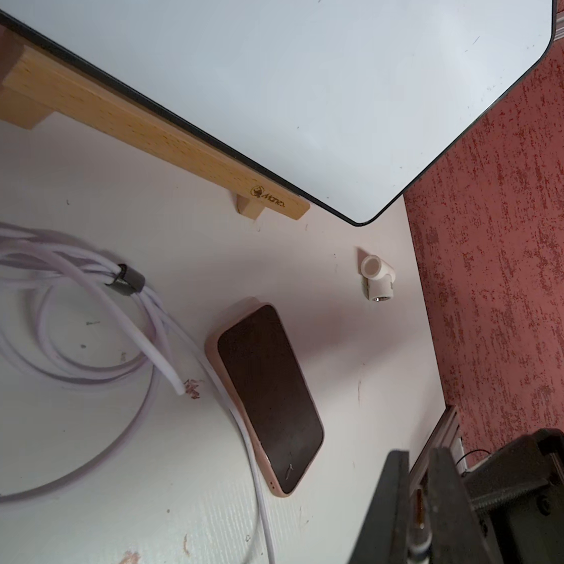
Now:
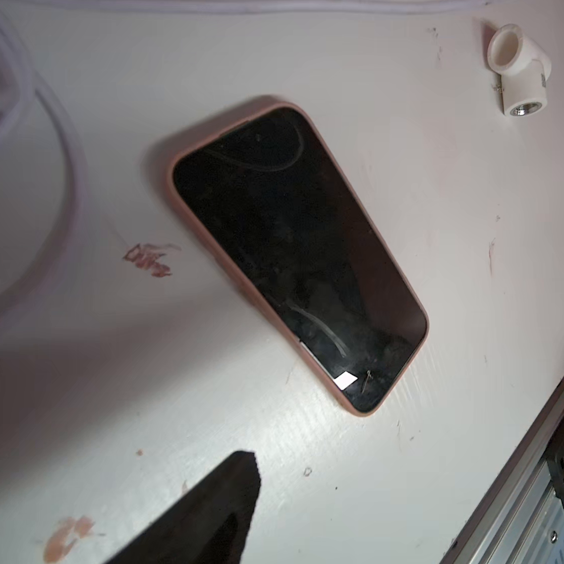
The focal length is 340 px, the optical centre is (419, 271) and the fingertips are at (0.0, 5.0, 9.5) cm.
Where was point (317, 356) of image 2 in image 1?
[266, 452]
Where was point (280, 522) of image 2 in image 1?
out of view
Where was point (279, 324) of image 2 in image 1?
[251, 430]
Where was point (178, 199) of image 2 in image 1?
[218, 356]
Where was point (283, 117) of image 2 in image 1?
[266, 310]
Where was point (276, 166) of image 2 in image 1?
[259, 337]
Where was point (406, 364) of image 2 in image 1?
[310, 462]
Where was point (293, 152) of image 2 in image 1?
[268, 329]
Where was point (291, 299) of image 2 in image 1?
[258, 415]
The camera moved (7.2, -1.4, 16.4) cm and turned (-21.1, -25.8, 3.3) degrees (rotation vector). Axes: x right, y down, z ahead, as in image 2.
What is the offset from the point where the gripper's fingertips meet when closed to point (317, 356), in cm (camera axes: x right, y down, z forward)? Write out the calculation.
In image 1: (266, 452)
Lens distortion: small
Corrected for the turn = (266, 452) rotated by (21.1, 25.8, -3.3) degrees = (442, 306)
Parallax in x = 442 - 317 = 125 px
Pixels from centre = 442 - 419 = 23 px
Depth = (focal length × move right - pixels from centre × move ahead) / parallax = (340 × 7.2 - 23 × 16.4) / 125 = (2448 - 377.2) / 125 = 2070.8 / 125 = 16.6 cm
Right of the camera ≈ -5.0 cm
Down from the camera ≈ 3.9 cm
From the fingertips = (right, down, depth) - fingertips = (-5.0, 3.9, 16.6) - (0.0, 5.0, 9.5) = (-5.0, -1.1, 7.1) cm
Between the fingers? no
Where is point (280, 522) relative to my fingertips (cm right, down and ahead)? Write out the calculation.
In image 1: out of view, so can't triangulate
Estimated depth ≈ 16.1 cm
Right of the camera ≈ -6.6 cm
Down from the camera ≈ 11.2 cm
From the fingertips = (right, down, depth) - fingertips = (-6.6, 11.2, 16.1) - (0.0, 5.0, 9.5) = (-6.6, 6.2, 6.6) cm
Between the fingers? no
